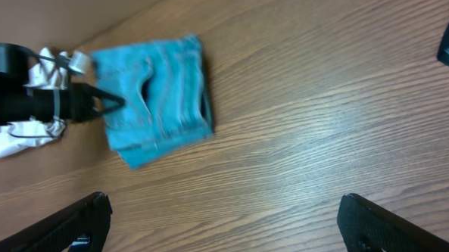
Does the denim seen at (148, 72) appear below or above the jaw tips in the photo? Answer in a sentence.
The denim seen at (148, 72) appears above the jaw tips in the photo.
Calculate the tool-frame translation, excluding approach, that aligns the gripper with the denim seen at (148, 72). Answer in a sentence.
Shift 147mm to the left and 46mm down.
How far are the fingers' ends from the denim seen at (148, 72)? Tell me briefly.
Approximately 414mm.
